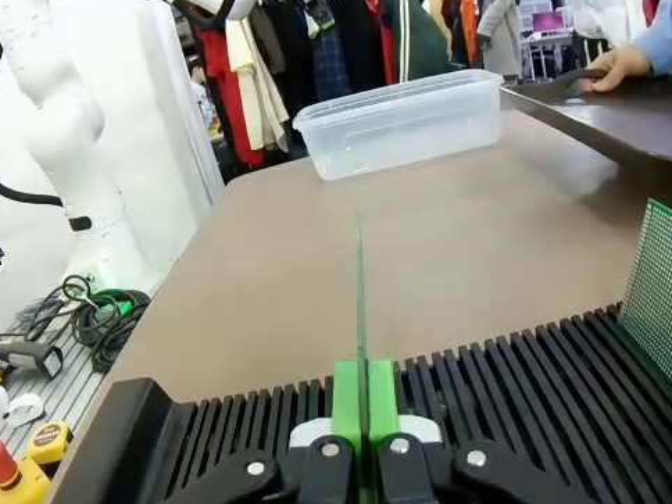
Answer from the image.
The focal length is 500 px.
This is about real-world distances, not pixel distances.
**Question:** What is the Euclidean distance between pixel (x=153, y=24) and pixel (x=653, y=276)?
**Answer:** 209.8 centimetres.

**Question:** How far away from the viewer does pixel (x=165, y=64) sit?
**Answer:** 193.0 centimetres.

**Question:** Looking at this photo, is pixel (x=653, y=276) or pixel (x=153, y=24) farther from where the picture was taken?
**Answer:** Pixel (x=153, y=24).

